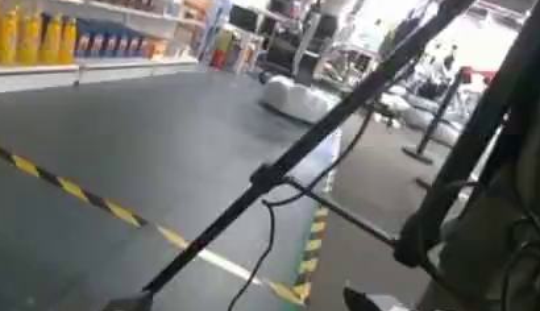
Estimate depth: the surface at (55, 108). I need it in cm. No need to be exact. ~201 cm
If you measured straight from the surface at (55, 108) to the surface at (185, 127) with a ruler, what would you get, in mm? ~759 mm
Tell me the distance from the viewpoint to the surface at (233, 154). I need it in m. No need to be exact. ~2.44 m
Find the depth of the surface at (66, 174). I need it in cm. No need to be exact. ~144 cm
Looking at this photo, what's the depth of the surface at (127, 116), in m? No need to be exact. ~2.33 m
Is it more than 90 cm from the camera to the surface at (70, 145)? Yes
